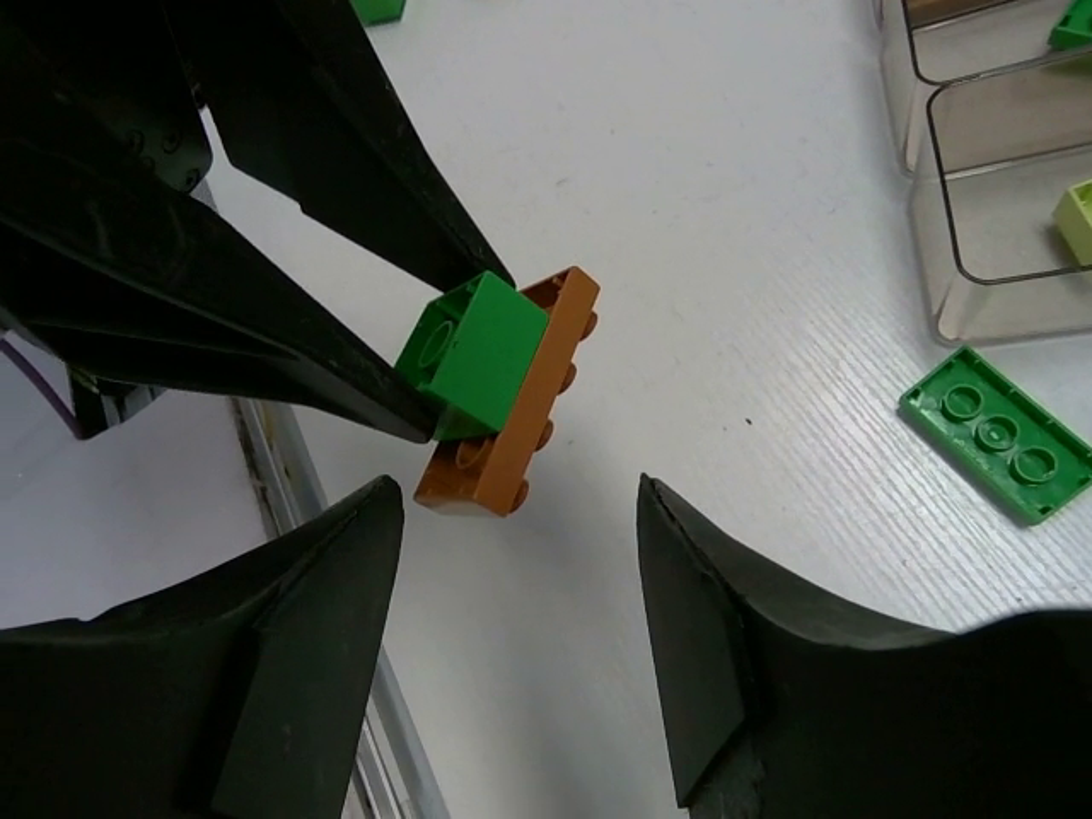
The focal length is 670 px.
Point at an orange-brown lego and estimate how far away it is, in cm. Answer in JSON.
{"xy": [471, 476], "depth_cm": 14.7}
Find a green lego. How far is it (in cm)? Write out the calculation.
Location: (1014, 447)
Edges: (967, 471), (1031, 401)
Size in pixels = √((1031 − 967)² + (471 − 401)²) = 95 px
Actual size ≈ 3.4 cm
Depth = focal length × actual size ÷ size in pixels = 670 × 3.4 ÷ 95 = 24.0 cm
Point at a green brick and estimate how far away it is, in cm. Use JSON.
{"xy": [1067, 220], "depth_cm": 24.9}
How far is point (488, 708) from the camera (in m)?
0.30
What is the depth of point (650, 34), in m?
0.36
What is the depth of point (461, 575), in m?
0.33
